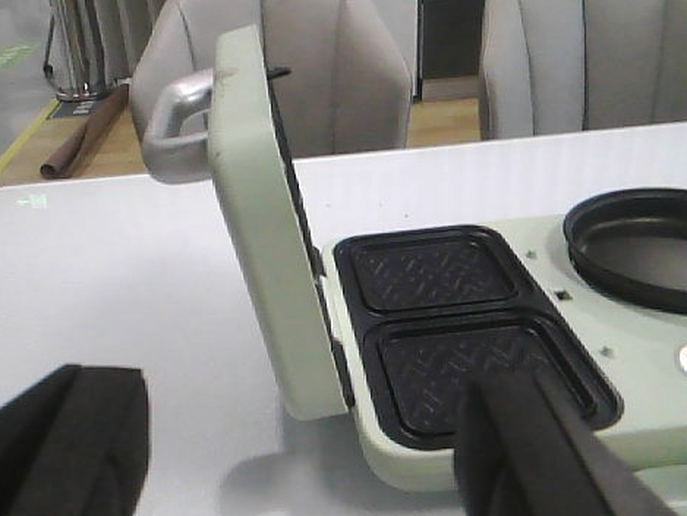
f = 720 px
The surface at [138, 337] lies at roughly 58.7 cm from the camera.
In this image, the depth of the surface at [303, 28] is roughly 127.7 cm.
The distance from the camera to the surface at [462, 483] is 11.4 cm.
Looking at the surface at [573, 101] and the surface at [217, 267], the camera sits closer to the surface at [217, 267].
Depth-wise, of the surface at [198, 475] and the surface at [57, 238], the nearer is the surface at [198, 475].
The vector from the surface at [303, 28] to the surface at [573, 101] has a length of 52.0 cm.
